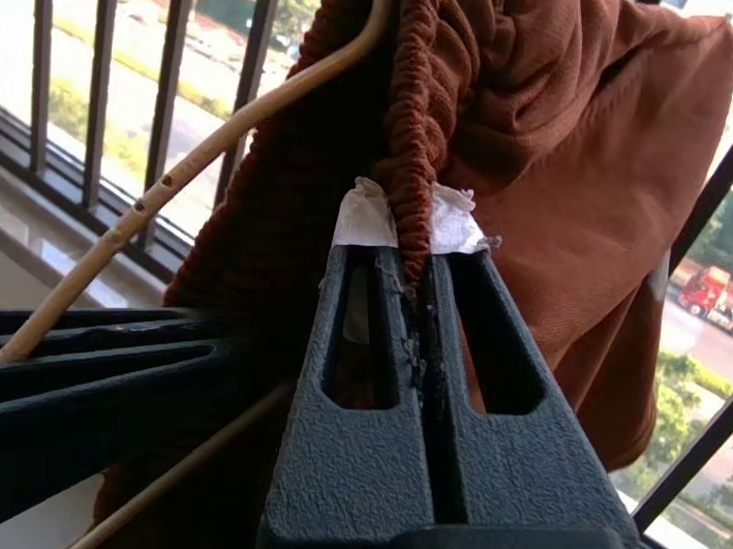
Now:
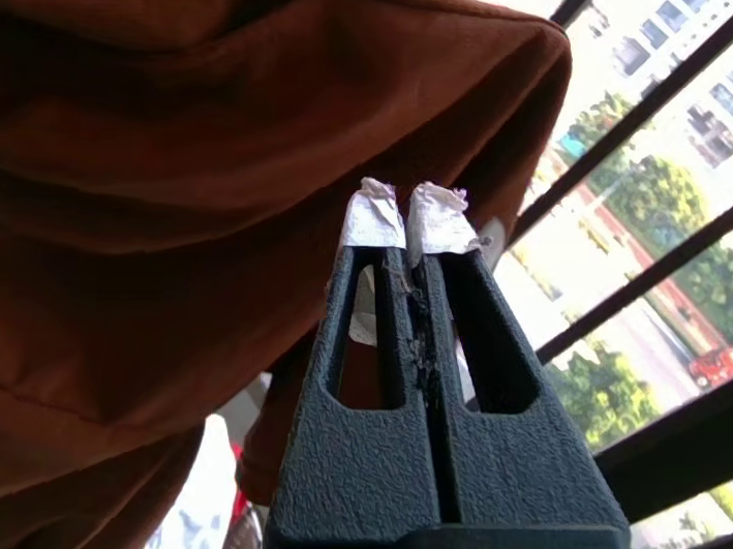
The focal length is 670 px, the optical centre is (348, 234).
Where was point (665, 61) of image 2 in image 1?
out of view
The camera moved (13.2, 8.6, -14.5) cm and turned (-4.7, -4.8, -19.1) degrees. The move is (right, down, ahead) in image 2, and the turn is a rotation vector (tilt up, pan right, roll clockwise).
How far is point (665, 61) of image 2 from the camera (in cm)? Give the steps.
Match in image 1: out of view, so can't triangulate
Depth ≈ 59.3 cm
